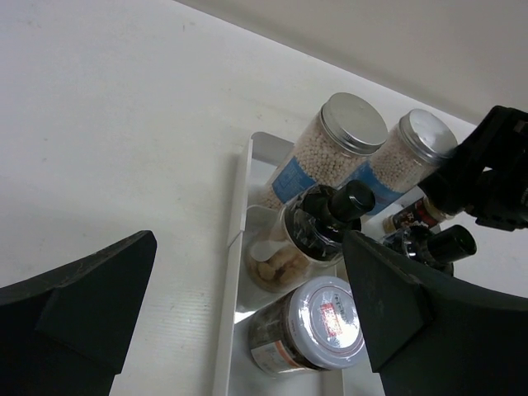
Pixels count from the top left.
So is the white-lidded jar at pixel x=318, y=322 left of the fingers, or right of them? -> right
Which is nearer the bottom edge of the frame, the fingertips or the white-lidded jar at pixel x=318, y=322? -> the white-lidded jar at pixel x=318, y=322
